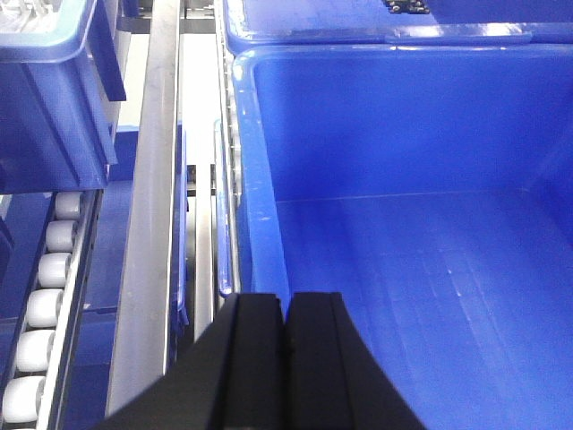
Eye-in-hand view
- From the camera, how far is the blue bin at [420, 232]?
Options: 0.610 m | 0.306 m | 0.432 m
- 0.432 m
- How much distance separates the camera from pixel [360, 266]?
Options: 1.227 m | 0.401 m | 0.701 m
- 0.401 m
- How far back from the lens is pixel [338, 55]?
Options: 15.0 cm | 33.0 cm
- 33.0 cm
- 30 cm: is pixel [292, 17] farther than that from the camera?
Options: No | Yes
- Yes
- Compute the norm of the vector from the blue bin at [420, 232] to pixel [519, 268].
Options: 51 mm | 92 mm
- 92 mm
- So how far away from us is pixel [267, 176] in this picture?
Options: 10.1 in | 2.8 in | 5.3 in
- 10.1 in
